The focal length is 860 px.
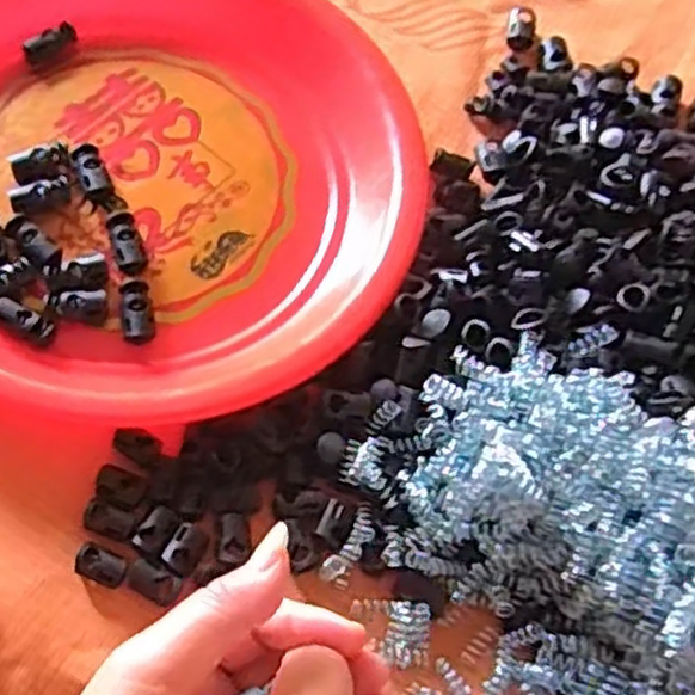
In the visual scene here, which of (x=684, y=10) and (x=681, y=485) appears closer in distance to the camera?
(x=681, y=485)

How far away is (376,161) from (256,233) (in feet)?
0.214

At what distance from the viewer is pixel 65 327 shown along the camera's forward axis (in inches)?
14.12

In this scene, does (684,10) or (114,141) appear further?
(684,10)

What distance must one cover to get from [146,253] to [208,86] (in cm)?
10.6

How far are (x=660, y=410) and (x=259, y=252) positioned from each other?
6.89 inches

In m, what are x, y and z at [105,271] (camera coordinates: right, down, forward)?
(-0.107, -0.033, 0.368)

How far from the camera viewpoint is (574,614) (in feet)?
1.080

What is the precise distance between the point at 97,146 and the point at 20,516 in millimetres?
182

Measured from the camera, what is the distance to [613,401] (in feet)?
1.118

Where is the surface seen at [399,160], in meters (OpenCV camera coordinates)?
(0.018, -0.082, 0.414)

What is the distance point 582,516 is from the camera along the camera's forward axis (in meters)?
0.322

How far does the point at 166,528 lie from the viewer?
0.322 m

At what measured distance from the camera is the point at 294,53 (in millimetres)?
444

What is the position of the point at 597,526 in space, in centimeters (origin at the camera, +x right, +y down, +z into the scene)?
(8.4, 6.4, 32.0)

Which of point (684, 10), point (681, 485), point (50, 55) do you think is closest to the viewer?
point (681, 485)

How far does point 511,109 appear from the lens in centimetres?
46.0

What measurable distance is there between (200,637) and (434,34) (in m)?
0.358

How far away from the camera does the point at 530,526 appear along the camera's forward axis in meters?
0.331

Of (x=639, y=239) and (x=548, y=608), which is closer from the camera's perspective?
(x=548, y=608)

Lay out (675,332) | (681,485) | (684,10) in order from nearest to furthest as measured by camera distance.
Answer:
(681,485) → (675,332) → (684,10)

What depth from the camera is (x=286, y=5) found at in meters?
0.445

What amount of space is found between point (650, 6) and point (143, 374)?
0.347 meters
